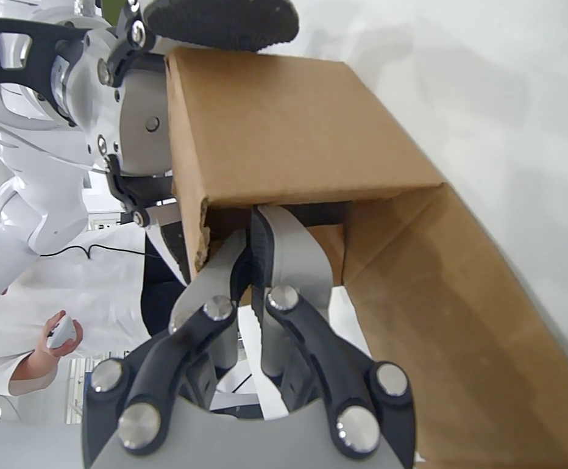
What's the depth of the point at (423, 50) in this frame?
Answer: Around 0.097 meters
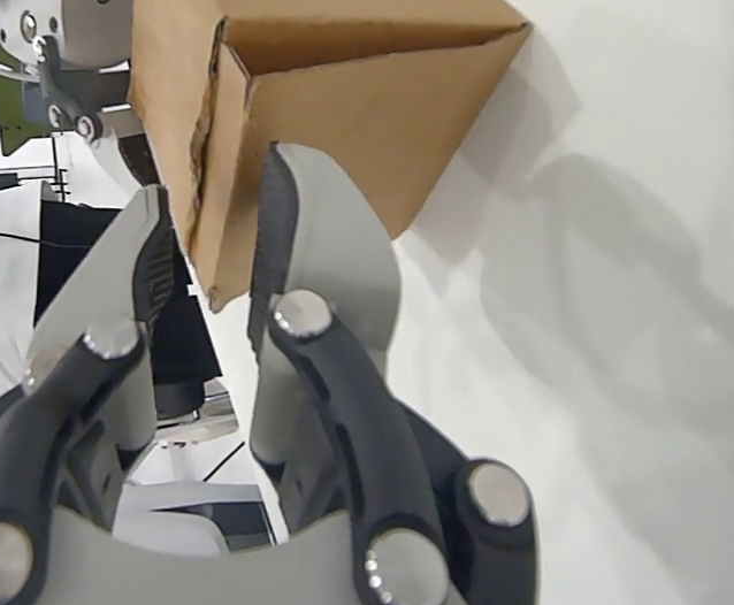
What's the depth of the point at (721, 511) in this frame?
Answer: Around 0.128 meters
